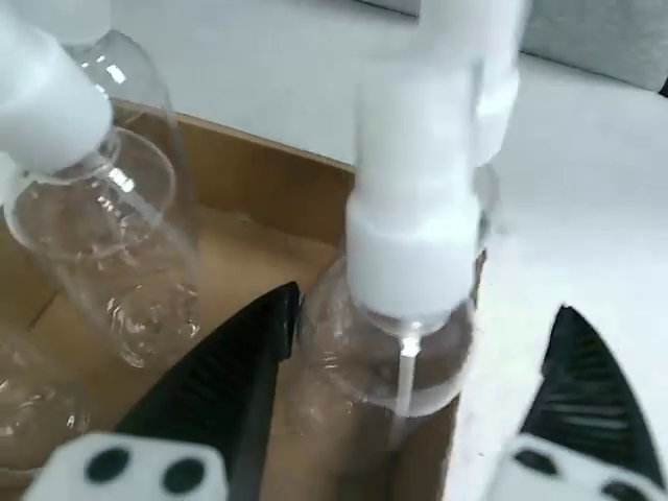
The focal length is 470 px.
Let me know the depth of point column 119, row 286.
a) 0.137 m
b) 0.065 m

a

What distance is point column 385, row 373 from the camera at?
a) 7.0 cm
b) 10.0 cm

b

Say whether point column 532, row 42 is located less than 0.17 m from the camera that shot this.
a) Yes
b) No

b

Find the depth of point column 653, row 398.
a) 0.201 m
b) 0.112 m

a

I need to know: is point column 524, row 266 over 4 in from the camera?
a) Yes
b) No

a

